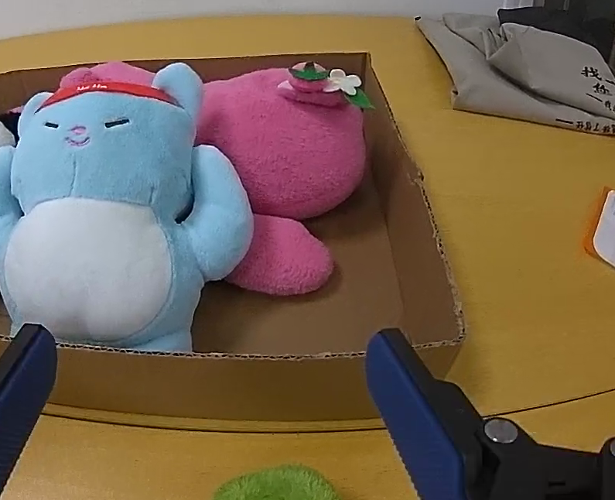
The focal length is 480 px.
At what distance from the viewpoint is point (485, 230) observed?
42.3cm

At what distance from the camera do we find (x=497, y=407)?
0.301m

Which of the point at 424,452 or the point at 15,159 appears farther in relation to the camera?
the point at 15,159

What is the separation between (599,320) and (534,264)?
0.082m

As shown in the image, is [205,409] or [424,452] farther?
[205,409]

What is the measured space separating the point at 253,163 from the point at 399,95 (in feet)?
1.123

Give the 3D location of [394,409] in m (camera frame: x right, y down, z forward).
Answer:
(0.023, 0.039, 0.112)

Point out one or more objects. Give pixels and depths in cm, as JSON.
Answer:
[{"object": "grey cloth bag", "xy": [539, 73], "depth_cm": 57.8}, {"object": "shallow cardboard box", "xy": [424, 206], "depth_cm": 29.6}, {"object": "green tuft", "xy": [280, 492], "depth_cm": 17.8}, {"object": "pink plush", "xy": [284, 159], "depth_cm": 33.5}, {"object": "blue plush", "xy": [106, 214], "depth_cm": 23.2}]

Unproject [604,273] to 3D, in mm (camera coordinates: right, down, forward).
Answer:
(285, 31, 385)

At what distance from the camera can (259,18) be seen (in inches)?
31.86

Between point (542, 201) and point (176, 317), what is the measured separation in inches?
15.24

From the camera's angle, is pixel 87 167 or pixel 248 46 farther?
pixel 248 46

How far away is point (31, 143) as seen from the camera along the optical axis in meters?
0.234

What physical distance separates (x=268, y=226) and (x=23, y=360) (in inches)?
9.48

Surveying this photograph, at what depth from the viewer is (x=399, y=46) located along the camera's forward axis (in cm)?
72.3

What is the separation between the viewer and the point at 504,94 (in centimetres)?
55.7

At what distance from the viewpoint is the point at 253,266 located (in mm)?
313

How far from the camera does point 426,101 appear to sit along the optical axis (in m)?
0.586
